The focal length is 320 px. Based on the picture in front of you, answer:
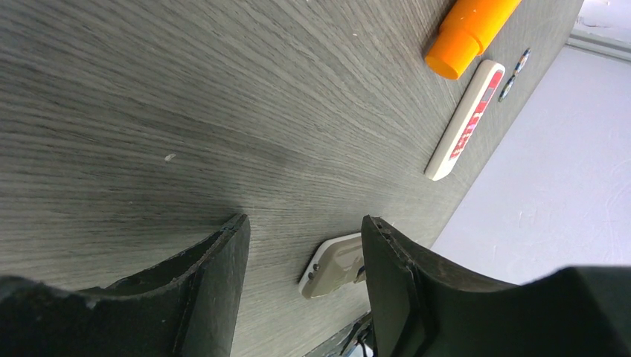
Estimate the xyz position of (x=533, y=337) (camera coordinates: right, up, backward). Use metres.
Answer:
(0.028, -0.020, -0.041)

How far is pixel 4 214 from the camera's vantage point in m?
0.077

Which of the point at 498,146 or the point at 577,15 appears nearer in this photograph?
the point at 577,15

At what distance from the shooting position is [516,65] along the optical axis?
1.476ft

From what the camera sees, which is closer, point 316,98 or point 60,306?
point 60,306

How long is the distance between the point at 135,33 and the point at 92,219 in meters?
0.055

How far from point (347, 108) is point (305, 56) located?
0.163ft

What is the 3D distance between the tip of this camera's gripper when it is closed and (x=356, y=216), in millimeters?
126

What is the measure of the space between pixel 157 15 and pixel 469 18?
174 millimetres

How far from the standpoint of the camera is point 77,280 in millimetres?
101

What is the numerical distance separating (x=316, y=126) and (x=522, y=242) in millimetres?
809

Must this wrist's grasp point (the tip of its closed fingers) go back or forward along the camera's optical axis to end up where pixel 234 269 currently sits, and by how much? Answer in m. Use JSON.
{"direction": "back", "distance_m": 0.038}

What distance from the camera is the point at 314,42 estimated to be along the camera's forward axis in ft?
0.413

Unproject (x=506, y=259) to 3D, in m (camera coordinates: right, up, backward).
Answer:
(0.468, -0.198, -0.781)

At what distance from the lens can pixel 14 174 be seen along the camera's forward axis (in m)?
0.074

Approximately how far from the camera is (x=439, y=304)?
2.41 inches

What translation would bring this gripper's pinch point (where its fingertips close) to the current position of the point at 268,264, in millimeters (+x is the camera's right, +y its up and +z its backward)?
(-25, -33, -44)

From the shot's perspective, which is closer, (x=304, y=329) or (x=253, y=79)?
(x=253, y=79)

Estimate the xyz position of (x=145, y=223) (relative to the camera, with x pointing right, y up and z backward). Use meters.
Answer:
(-0.058, -0.015, -0.110)

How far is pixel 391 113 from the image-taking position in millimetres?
214

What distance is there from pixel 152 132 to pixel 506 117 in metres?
0.703

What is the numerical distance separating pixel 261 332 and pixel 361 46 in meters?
0.210

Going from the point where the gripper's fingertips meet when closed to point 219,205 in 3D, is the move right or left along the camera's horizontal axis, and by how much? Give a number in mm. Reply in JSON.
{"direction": "left", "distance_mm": 37}

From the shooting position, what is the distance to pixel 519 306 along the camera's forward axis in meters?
0.043

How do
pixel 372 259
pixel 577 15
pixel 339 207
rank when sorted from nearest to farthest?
pixel 372 259 < pixel 339 207 < pixel 577 15

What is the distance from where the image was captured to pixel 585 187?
725 millimetres

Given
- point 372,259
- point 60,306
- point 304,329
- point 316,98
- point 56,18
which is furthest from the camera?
point 304,329
